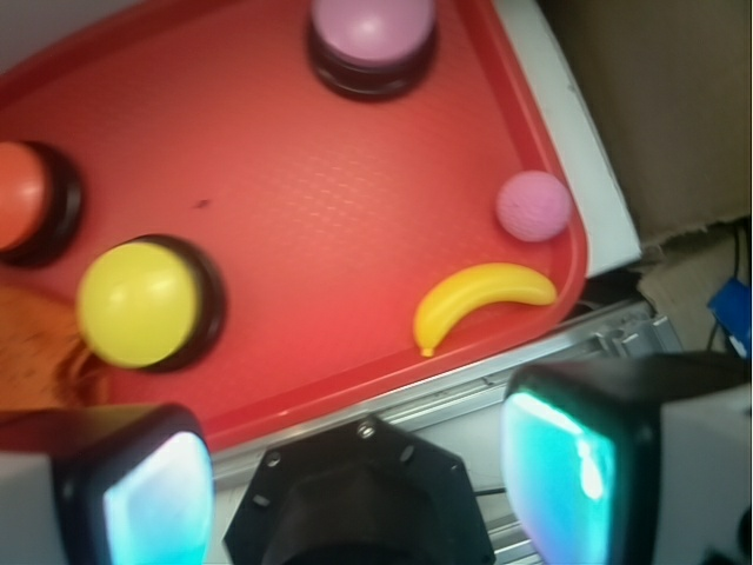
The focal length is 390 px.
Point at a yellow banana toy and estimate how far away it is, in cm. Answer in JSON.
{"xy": [481, 301], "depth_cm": 22.8}
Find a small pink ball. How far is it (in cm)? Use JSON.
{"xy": [532, 206], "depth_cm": 21.8}
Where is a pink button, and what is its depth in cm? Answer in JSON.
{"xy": [373, 39], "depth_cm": 21.8}
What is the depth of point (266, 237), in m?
0.249
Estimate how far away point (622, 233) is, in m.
0.253
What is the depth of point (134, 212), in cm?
25.0
